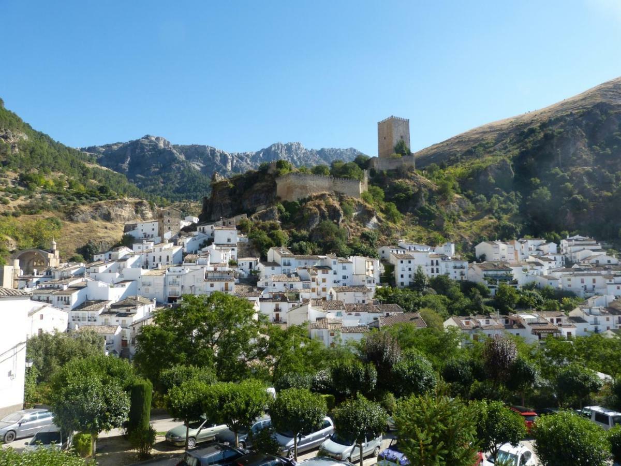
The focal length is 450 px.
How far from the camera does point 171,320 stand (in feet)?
70.1

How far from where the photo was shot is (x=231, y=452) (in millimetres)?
12812

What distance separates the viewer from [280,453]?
45.4ft

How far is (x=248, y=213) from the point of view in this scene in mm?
69125

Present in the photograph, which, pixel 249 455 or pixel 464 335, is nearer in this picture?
pixel 249 455

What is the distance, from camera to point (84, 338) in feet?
100

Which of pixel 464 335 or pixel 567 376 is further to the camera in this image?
pixel 464 335

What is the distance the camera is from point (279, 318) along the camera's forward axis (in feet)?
135

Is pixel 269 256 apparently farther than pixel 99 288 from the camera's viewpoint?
Yes

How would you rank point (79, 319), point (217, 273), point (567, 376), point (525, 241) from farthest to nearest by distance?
point (525, 241), point (217, 273), point (79, 319), point (567, 376)

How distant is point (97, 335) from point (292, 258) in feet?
77.5

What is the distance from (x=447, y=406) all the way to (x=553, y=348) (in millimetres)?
17660

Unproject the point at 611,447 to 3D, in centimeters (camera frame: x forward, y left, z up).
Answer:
(1166, -789, -561)

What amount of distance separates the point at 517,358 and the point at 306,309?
21.7 m

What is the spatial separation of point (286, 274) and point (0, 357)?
111ft

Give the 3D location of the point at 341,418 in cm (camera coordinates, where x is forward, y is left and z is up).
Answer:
(1272, -88, -528)

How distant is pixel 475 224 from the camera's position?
7719 cm

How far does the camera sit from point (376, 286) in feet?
176

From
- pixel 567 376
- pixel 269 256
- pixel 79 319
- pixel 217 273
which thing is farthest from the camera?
pixel 269 256

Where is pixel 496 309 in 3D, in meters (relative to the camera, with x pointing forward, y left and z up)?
(50.78, -21.15, -8.76)

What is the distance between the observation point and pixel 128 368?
52.3 ft

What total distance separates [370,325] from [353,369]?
22029 millimetres

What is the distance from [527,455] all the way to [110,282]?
138 feet
